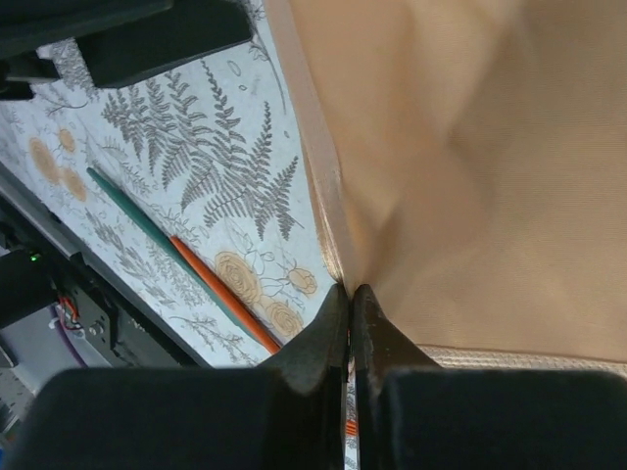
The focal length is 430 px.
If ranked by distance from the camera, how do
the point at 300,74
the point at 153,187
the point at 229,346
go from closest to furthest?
the point at 300,74 < the point at 153,187 < the point at 229,346

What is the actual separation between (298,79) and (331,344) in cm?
13.0

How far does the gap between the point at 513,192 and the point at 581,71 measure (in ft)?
0.145

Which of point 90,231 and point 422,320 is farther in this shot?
point 90,231

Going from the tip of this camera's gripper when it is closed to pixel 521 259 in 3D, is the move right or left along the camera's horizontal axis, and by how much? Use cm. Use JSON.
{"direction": "right", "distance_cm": 6.6}

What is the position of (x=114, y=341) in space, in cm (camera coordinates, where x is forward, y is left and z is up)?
(44.5, 20.0, -10.7)

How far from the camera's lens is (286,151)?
0.671 feet

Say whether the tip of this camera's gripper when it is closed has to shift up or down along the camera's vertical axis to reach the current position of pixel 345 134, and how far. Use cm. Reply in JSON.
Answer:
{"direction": "up", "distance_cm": 6.3}

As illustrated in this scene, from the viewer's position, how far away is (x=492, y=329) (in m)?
0.176

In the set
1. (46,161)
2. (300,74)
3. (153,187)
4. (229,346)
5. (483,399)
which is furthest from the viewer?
(46,161)

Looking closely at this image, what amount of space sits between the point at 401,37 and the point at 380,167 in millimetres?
51

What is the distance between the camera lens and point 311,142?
19.2 centimetres

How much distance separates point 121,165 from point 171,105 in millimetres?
82

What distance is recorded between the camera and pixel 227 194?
0.802 feet

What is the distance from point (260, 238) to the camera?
9.61 inches

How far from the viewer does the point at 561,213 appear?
140 millimetres

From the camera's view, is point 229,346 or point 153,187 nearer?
point 153,187

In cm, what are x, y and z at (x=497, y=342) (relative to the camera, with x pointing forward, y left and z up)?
(17.7, -8.0, -4.7)

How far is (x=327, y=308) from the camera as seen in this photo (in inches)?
4.55

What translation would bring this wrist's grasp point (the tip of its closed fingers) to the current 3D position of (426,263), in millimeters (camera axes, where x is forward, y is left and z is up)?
(31, -35, 8)

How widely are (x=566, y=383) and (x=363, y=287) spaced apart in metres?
0.105

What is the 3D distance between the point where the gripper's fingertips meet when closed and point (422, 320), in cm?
6.3

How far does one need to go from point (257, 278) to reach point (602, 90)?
0.199m

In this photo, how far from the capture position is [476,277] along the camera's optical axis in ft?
0.554

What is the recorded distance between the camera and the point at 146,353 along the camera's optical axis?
415 mm

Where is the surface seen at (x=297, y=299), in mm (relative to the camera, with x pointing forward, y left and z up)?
(247, 9, -37)
